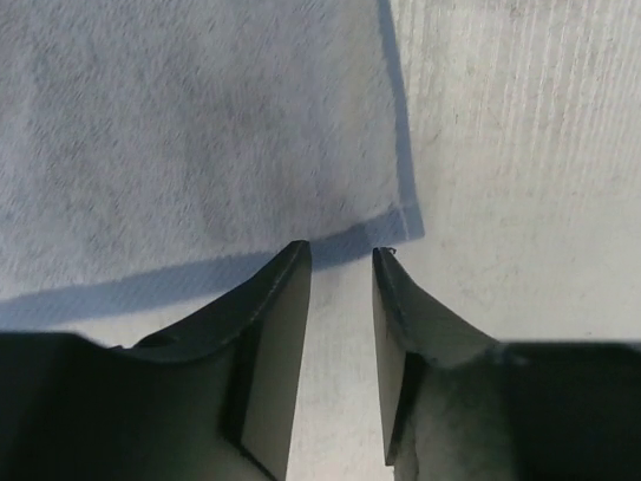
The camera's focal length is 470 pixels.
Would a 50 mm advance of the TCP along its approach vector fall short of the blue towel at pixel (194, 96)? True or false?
False.
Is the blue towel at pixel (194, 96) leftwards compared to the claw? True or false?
True.
